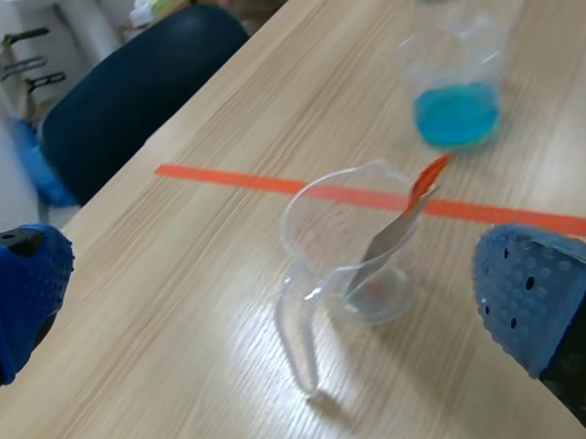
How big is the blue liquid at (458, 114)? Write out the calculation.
Physical size: about 7.0 cm
Edges: (416, 121), (497, 109)
Size in pixels = sqrt((497 - 416)^2 + (121 - 109)^2) = 82 px
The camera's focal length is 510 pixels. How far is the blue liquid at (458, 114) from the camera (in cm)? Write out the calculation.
Distance = focal length * physical size / size in pixels = 510 * 7.0 / 82 = 43.5 cm
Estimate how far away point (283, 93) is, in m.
0.667
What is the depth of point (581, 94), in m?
0.468
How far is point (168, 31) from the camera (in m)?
0.821
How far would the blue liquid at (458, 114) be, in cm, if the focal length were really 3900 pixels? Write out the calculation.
Distance = focal length * physical size / size in pixels = 3900 * 7.0 / 82 = 332.9 cm
